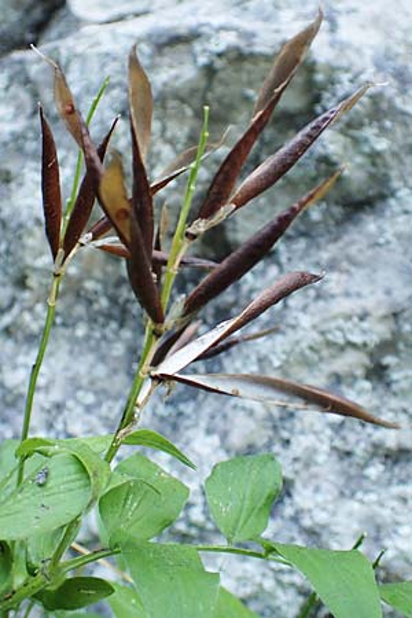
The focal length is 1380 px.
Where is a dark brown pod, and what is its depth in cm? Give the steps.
Pixel: (50, 187)
Edges: (40, 106), (55, 258)
Size in the image = √((55 − 40)² + (258 − 106)²) = 153 px
Actual size ≈ 2.9 cm
Depth = focal length × actual size ÷ size in the image = 1380 × 2.9 ÷ 153 = 26.2 cm
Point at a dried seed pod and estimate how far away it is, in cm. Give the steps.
Pixel: (272, 393)
Edges: (157, 376), (398, 426)
Size in the image = √((398 − 157)² + (426 − 376)²) = 246 px
Actual size ≈ 4.4 cm
Depth = focal length × actual size ÷ size in the image = 1380 × 4.4 ÷ 246 = 24.7 cm
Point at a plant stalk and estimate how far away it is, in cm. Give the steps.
Pixel: (37, 364)
Edges: (18, 482), (59, 273)
Size in the image = √((59 − 18)² + (482 − 273)²) = 213 px
Actual size ≈ 4.1 cm
Depth = focal length × actual size ÷ size in the image = 1380 × 4.1 ÷ 213 = 26.6 cm
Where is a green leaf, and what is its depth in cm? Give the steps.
Pixel: (243, 495)
Edges: (228, 540), (258, 455)
Size in the image = √((258 − 228)² + (540 − 455)²) = 90 px
Actual size ≈ 1.9 cm
Depth = focal length × actual size ÷ size in the image = 1380 × 1.9 ÷ 90 = 29.1 cm
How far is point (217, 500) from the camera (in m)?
0.29
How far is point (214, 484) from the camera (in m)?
0.29
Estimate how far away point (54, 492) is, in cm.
24.7
